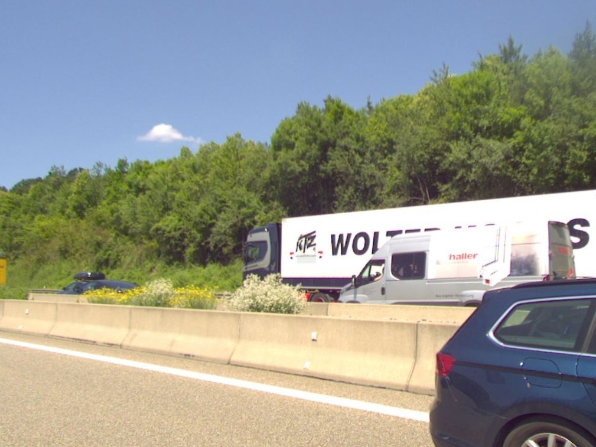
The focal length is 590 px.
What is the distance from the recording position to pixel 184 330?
35.2 feet

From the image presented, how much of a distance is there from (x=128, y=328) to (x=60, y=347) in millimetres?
1827

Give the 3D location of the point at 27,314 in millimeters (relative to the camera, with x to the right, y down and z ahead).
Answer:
(-6976, 2313, 15734)

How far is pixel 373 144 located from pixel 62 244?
51022 mm

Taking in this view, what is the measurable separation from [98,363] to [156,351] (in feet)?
3.68

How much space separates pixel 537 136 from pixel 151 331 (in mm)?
28979

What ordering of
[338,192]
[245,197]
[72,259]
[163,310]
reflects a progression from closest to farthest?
[163,310]
[338,192]
[245,197]
[72,259]

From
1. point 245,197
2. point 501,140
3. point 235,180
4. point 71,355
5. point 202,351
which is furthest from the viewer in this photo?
point 235,180

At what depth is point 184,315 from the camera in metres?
10.8

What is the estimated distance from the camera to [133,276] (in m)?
64.3

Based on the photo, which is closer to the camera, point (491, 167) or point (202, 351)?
point (202, 351)

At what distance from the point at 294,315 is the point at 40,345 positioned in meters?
6.36

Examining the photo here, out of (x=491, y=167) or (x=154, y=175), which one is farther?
(x=154, y=175)

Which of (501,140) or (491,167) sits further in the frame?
(501,140)

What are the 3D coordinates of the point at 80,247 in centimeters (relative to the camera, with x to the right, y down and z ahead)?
(-2687, 298, 7547)

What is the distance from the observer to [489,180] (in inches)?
1515

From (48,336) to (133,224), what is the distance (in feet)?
184

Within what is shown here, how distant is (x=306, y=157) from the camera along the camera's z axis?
4907cm

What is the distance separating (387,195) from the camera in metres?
46.4

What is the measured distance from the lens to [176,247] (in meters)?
62.1

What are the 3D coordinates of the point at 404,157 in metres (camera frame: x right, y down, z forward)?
(7.69, -4.58, 42.40)

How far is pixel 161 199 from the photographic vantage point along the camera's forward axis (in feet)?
210

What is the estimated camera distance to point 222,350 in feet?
31.8
